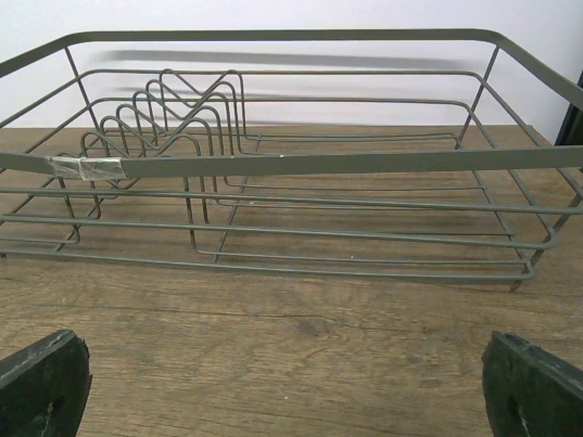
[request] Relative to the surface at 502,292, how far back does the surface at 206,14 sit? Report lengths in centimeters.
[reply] approx. 15.6cm
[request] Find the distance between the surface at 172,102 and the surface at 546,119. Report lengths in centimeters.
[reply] approx. 43.0cm
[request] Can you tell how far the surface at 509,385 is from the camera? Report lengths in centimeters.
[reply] approx. 8.6cm
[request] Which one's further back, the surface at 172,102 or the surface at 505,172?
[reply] the surface at 172,102
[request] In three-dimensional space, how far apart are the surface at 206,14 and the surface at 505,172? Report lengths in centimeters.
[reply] approx. 33.5cm
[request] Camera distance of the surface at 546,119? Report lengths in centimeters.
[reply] approx. 48.3cm
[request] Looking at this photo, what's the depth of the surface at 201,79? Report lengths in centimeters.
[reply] approx. 46.9cm
